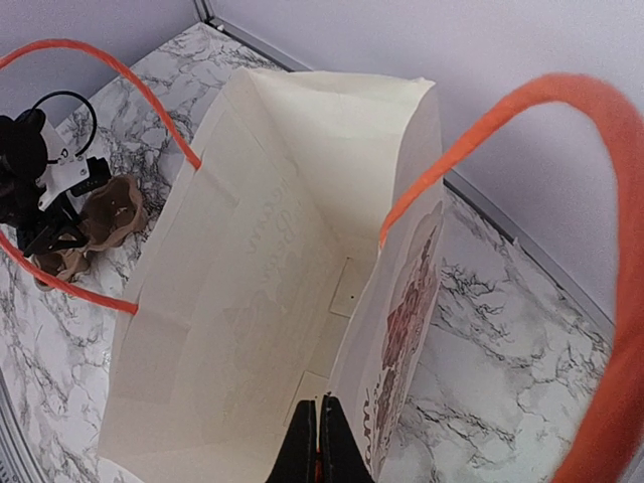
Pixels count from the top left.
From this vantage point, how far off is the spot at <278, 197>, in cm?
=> Roughly 23.4 cm.
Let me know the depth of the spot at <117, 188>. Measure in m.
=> Roughly 0.438 m.
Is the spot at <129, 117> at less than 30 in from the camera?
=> Yep.
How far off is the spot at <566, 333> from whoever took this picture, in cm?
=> Roughly 33.7 cm.
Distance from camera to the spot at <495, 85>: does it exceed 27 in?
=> Nope.
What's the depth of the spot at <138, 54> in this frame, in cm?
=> Roughly 65.8 cm.
